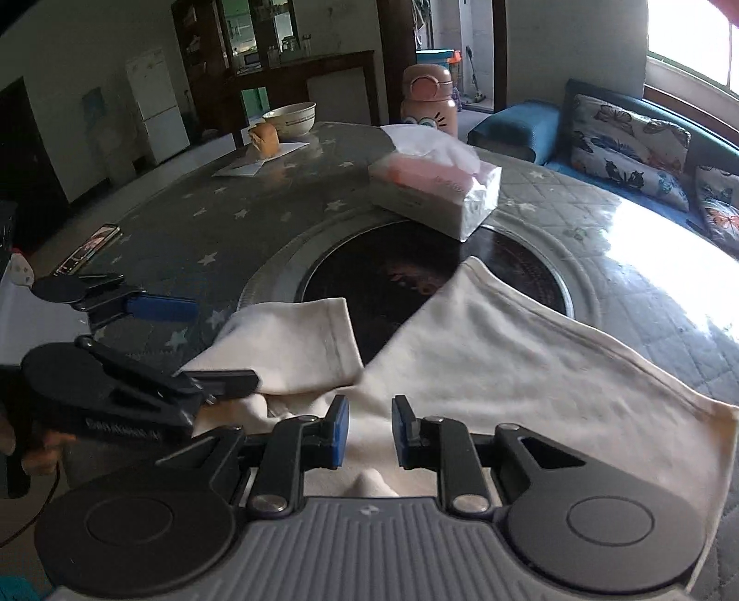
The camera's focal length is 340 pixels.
> Can you tell if the surface at (564, 192) is closer to the camera than the surface at (624, 150)? (Y/N)
Y
> From where this photo was taken, how far away is the surface at (371, 115)? I need it in centimeters. Answer in a sentence.
From where the picture was taken, the surface at (371, 115) is about 217.9 centimetres away.
> How far back from the lens is the surface at (204, 82)? I need it in centimeters. Answer in a sentence.
From the lens, the surface at (204, 82) is about 301.0 centimetres away.
> Please give distance of the surface at (510, 284) from the surface at (564, 192). I need it in centimeters. Answer in a sentence.
Measured in 3D, the distance from the surface at (510, 284) to the surface at (564, 192) is 22.6 centimetres.
> Could you estimate how far the surface at (226, 189) is from the camera? I need it in centimeters. Answer in a sentence.
The camera is separated from the surface at (226, 189) by 49.9 centimetres.
